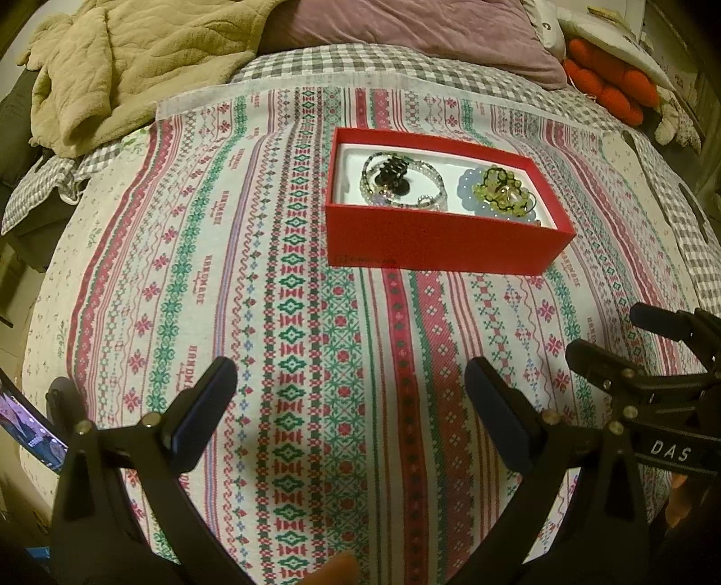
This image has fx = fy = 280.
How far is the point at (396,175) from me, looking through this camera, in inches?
6.9
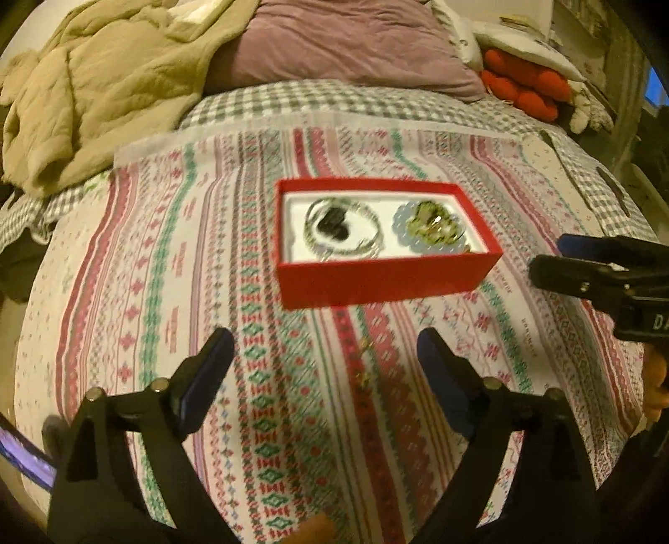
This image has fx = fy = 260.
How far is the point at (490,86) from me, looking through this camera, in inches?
24.8
